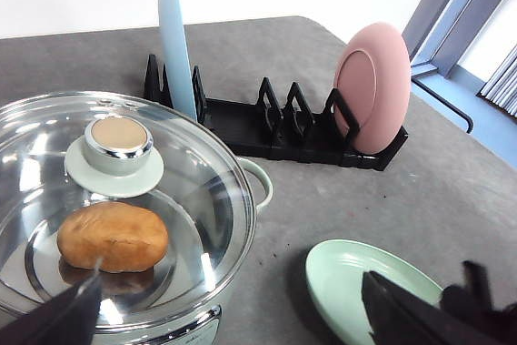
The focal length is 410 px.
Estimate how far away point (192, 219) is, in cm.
45.0
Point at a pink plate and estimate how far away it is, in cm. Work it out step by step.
Position in the image: (372, 76)
Endpoints: (359, 32), (393, 139)
Size in pixels = sqrt((393 - 359)**2 + (139 - 32)**2) = 112 px
Real size ~ 17.0 cm
Distance from the camera = focal length * real size / size in pixels = 410 * 17.0 / 112 = 62.2 cm
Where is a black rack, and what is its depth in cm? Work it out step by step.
Position in the image: (265, 130)
Endpoints: (291, 159), (302, 93)
Size in pixels = sqrt((302 - 291)**2 + (159 - 93)**2) = 67 px
Real size ~ 10.8 cm
Distance from the camera = focal length * real size / size in pixels = 410 * 10.8 / 67 = 66.1 cm
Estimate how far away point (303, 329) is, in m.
0.453
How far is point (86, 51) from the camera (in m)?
0.707
